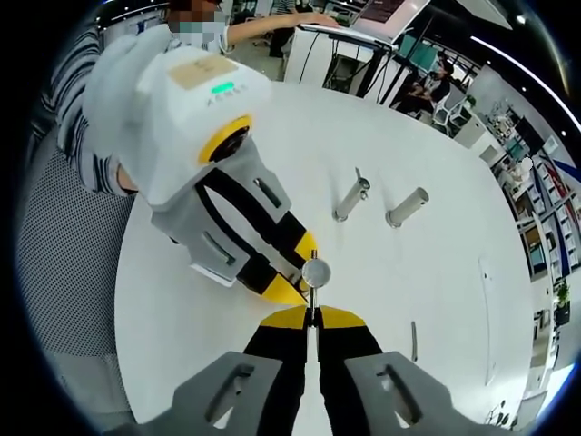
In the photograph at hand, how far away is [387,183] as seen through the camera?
0.887 feet

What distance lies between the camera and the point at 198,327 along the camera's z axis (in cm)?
13.6

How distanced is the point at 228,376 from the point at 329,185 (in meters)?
0.23

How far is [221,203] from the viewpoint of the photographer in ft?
0.64

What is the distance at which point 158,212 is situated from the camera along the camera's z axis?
0.08 m

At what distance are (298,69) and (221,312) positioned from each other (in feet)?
6.58

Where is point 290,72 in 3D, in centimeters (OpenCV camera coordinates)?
(-10.8, -146.9, 145.4)

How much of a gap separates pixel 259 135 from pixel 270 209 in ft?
0.57

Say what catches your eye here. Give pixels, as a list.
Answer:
- person (273, 22)
- thin cotter pin (310, 301)

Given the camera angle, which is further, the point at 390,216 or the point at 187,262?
the point at 390,216

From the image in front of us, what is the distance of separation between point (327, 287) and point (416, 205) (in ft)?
0.45

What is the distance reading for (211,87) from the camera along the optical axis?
1.78 inches

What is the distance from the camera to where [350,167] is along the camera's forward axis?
266 millimetres

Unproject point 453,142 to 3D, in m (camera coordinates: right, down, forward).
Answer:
(0.561, -0.296, 0.497)

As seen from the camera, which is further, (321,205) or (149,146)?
(321,205)

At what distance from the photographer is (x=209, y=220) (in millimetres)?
104

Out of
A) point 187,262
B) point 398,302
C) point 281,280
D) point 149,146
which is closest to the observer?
point 149,146

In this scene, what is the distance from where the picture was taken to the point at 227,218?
0.19m
